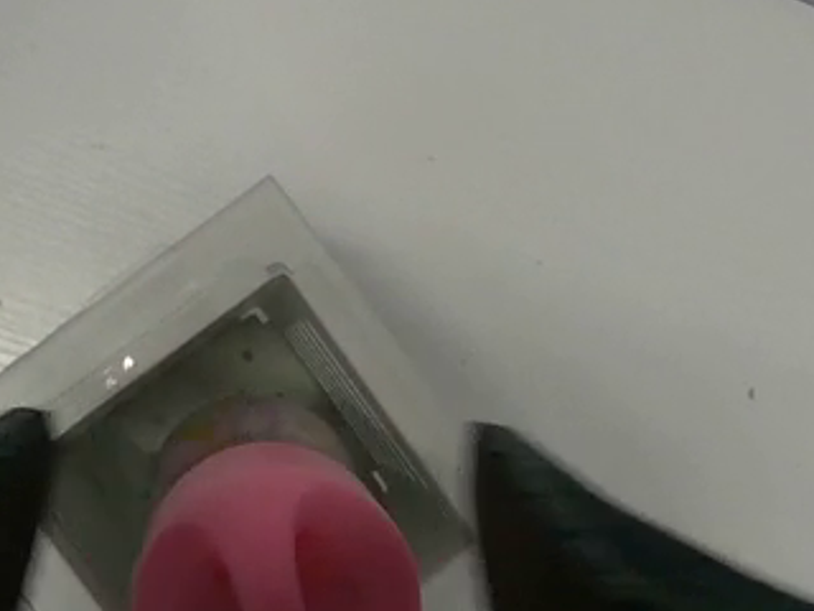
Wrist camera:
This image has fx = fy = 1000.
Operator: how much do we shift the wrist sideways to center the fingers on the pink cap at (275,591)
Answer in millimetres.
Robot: right: 3 mm
